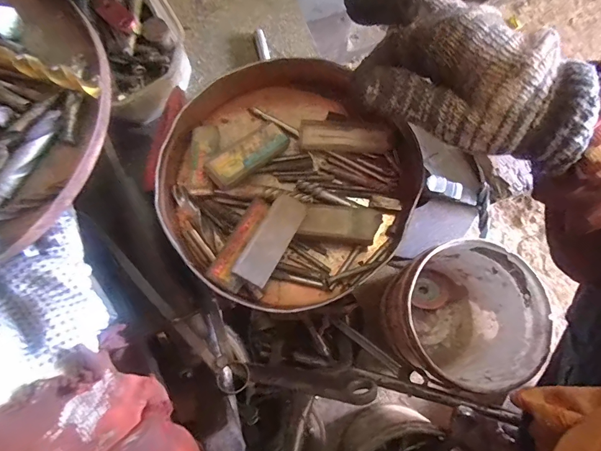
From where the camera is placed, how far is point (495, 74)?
0.222 metres

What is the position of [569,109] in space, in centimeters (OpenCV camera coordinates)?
(15.4, -6.6, 21.6)

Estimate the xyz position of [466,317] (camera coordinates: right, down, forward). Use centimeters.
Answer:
(29.2, 16.1, 66.0)

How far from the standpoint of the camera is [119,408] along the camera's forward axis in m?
0.215

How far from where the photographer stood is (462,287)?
666mm

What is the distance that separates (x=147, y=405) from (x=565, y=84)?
0.315m

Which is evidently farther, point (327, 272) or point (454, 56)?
point (327, 272)

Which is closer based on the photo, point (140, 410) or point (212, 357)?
point (140, 410)

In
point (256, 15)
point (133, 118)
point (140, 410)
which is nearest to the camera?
point (140, 410)

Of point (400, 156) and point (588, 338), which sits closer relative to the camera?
point (400, 156)

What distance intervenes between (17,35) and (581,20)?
3.164 feet

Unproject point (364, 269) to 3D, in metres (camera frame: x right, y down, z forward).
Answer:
(0.053, 0.037, 0.312)

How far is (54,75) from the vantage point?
221 millimetres

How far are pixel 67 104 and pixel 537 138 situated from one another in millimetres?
286

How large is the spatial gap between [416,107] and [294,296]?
0.568 feet

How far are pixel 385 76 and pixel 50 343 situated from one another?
0.254m

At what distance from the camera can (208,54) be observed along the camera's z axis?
0.413 m

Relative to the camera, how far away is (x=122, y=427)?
0.211 m

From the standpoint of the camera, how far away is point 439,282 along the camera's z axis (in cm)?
66.7

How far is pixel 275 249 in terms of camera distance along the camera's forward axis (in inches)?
11.30

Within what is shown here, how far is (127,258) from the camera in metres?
0.339

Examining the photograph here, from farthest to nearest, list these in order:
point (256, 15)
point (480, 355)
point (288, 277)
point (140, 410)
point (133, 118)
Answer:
1. point (480, 355)
2. point (256, 15)
3. point (133, 118)
4. point (288, 277)
5. point (140, 410)

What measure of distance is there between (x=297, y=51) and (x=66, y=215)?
0.295 meters
